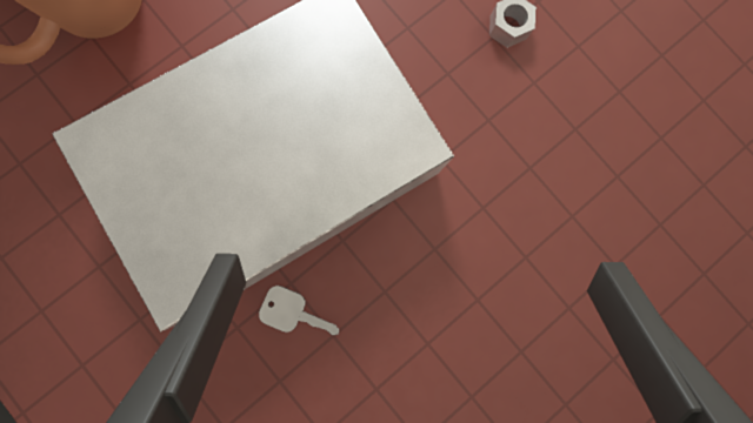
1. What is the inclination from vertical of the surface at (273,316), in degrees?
90
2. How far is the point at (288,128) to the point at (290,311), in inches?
4.3
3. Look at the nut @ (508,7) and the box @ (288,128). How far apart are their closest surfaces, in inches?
3.2
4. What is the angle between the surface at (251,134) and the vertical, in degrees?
90
